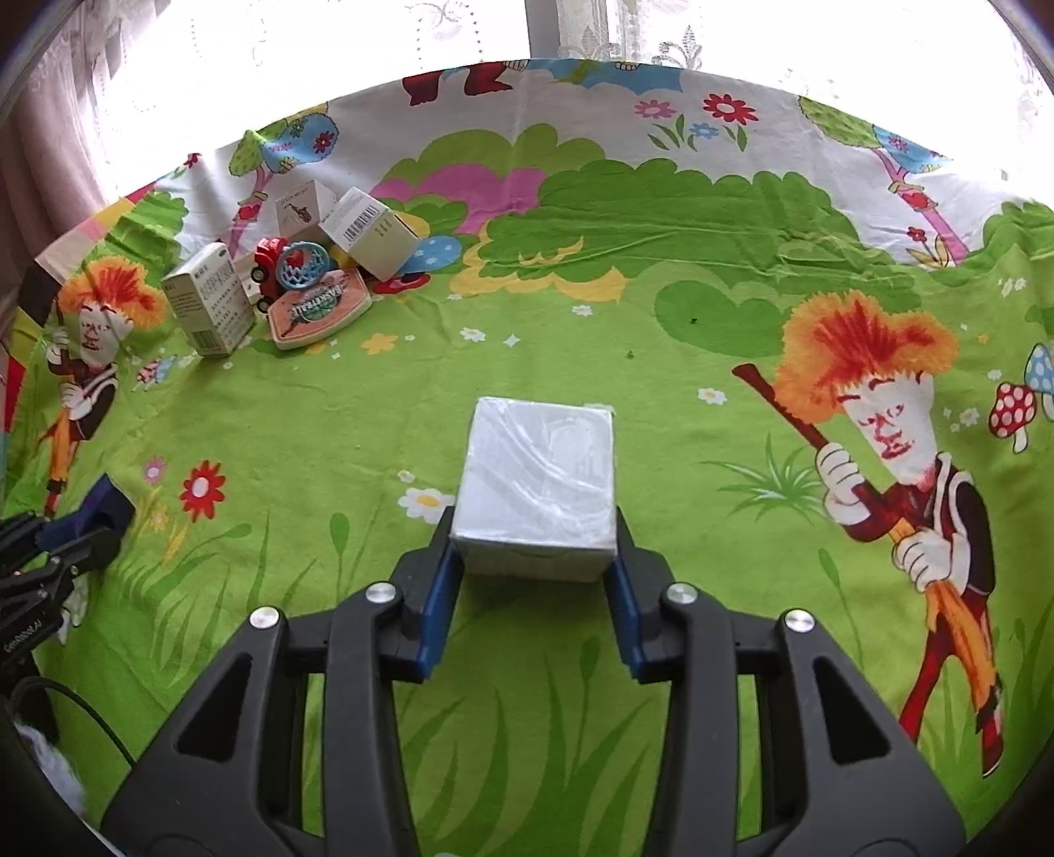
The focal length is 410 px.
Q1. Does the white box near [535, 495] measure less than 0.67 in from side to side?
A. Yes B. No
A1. B

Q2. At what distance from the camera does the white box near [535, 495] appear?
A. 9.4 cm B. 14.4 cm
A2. A

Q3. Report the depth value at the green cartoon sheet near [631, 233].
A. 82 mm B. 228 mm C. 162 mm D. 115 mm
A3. B

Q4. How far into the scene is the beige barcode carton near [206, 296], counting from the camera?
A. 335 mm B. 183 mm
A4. B

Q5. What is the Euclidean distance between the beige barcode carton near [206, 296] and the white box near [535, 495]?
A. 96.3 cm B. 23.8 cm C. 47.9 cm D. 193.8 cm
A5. B

